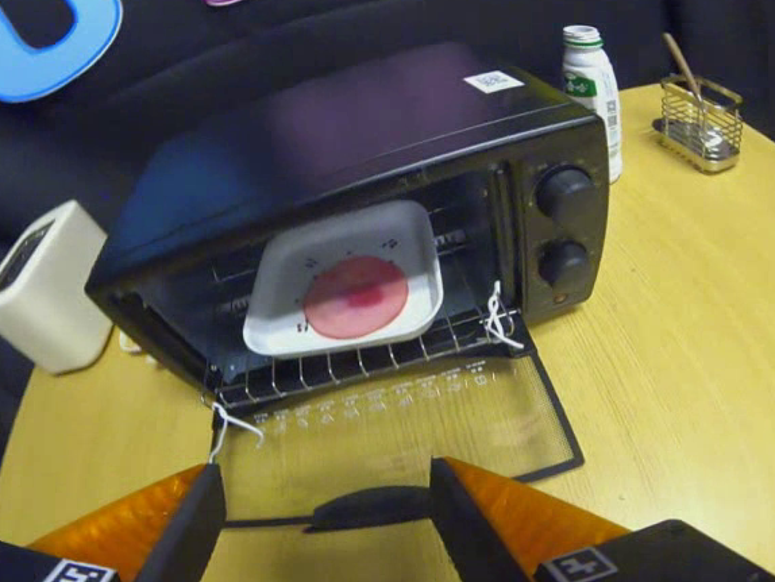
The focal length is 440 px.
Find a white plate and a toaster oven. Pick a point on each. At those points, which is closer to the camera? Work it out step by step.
White plate: pixel (389, 232), depth ≈ 34.2 cm
Toaster oven: pixel (413, 172), depth ≈ 20.7 cm
Comparison: 20.7 < 34.2
Answer: toaster oven
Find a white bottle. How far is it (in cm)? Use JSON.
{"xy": [588, 70], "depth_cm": 32.4}
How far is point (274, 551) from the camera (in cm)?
26.7
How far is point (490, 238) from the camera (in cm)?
26.3
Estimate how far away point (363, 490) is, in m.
0.281
